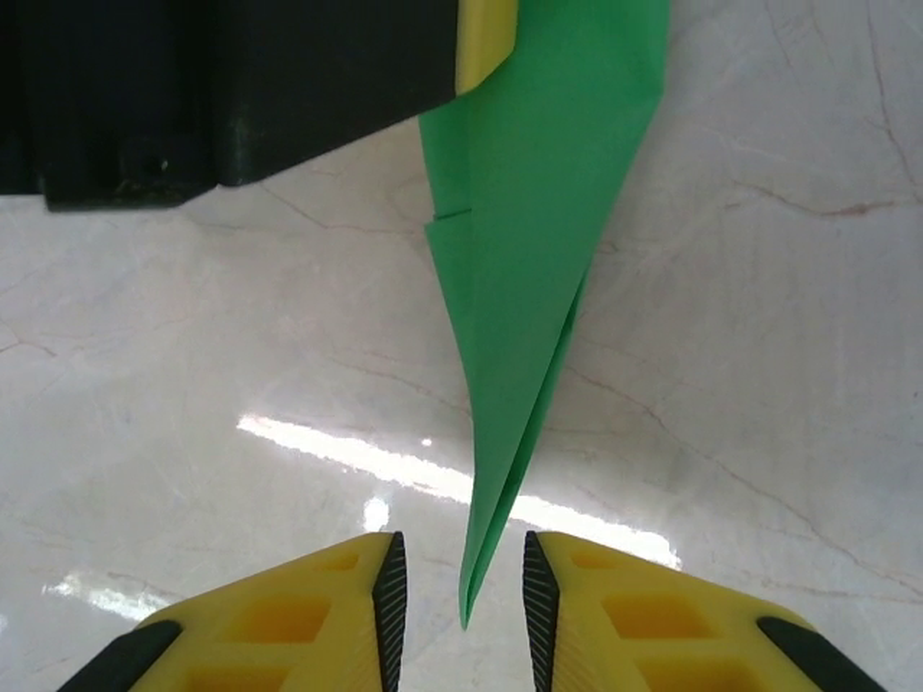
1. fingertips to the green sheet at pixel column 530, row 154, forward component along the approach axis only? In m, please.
0.051 metres
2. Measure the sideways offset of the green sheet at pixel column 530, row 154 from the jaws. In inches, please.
right 0.5 inches
